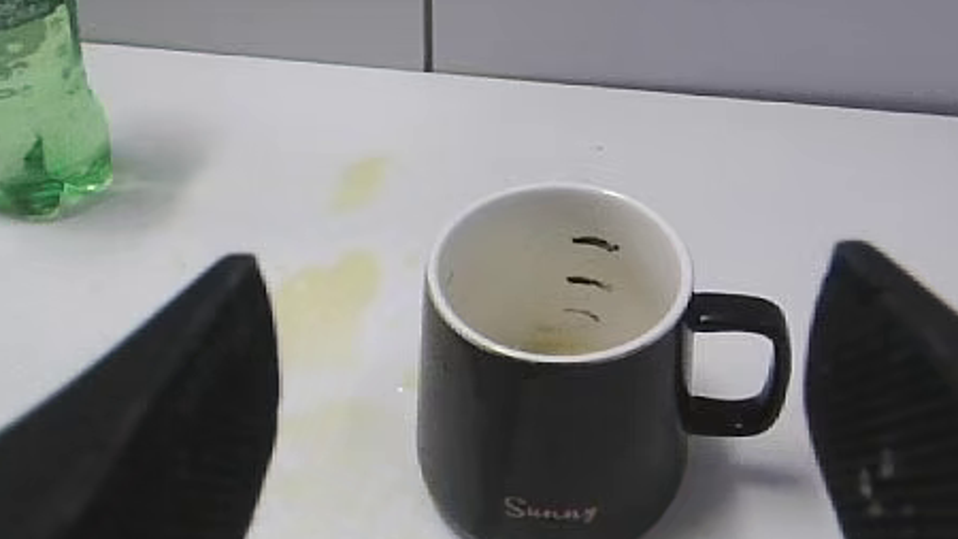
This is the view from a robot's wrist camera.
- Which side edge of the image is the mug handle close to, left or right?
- Right
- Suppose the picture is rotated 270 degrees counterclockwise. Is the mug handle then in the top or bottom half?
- Bottom
